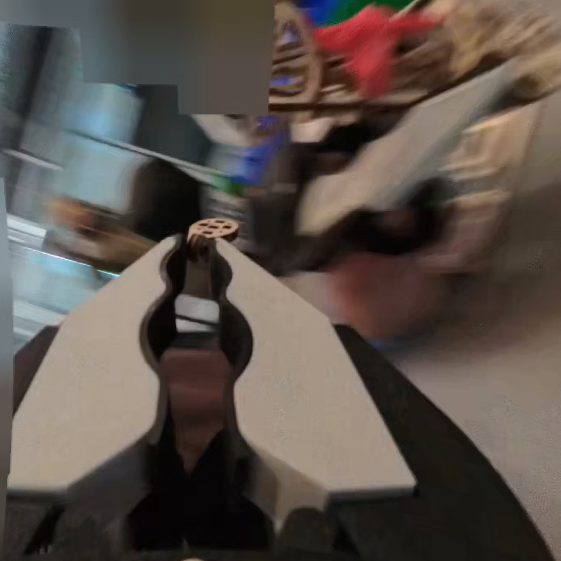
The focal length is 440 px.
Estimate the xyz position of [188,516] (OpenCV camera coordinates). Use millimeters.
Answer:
(-81, 200, 359)

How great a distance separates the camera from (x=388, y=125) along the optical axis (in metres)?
0.19

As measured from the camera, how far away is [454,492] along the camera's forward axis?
69 millimetres

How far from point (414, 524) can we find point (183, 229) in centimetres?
20.3

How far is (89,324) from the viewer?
0.09 m

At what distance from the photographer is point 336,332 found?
98 mm

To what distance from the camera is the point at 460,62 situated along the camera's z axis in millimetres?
162

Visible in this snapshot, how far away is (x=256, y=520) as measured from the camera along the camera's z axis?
35.7cm

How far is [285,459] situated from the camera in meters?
0.07

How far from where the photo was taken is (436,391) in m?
0.29

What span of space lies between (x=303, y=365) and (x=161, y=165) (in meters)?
0.19

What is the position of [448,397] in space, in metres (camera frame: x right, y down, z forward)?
(0.094, 0.069, 0.281)

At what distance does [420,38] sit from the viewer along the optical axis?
6.42 inches

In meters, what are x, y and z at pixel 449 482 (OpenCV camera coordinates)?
(0.024, 0.030, 0.070)
